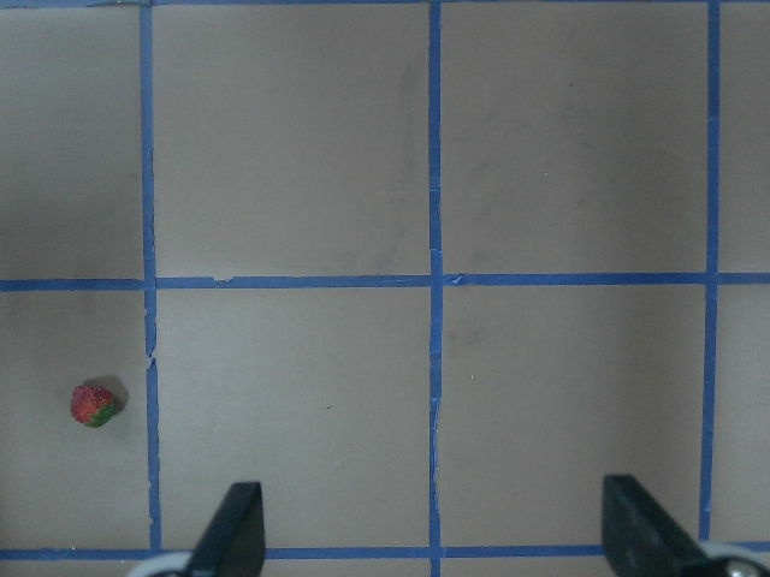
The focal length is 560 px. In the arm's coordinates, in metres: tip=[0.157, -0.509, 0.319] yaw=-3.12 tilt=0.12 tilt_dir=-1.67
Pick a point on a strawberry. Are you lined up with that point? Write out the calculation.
Strawberry: pixel (92, 408)
Going straight down, the gripper lands at: (400, 364)
Error right in the picture: about -0.251 m
Error up in the picture: about -0.026 m
Picture right, in the arm's axes = (cos(yaw), sin(yaw)) = (cos(-3.12), sin(-3.12)) = (-1.000, -0.022)
Picture up, in the arm's axes = (-sin(yaw), cos(yaw)) = (0.022, -1.000)
Move = error right * picture right + error up * picture up = -0.251 * (-1.000, -0.022) + (-0.026) * (0.022, -1.000) = (0.250, 0.032) m
Target = tip + move = (0.157, -0.509) + (0.250, 0.032) = (0.407, -0.477) m
Distance to move = sqrt(0.250^2 + 0.032^2) = 0.252 m
Lined up (within 0.02 m)? 0.252 >= 0.02, so no
